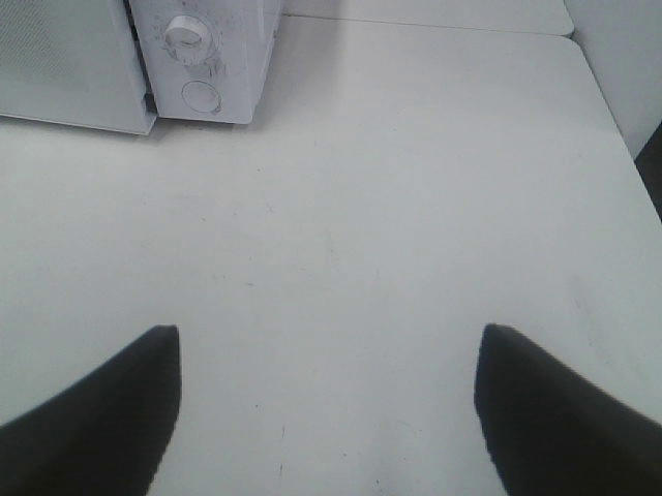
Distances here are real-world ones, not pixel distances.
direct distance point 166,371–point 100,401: 25 millimetres.
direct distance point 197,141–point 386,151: 191 millimetres.
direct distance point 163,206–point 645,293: 417 millimetres.
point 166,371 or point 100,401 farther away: Point 166,371.
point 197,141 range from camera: 521 millimetres.
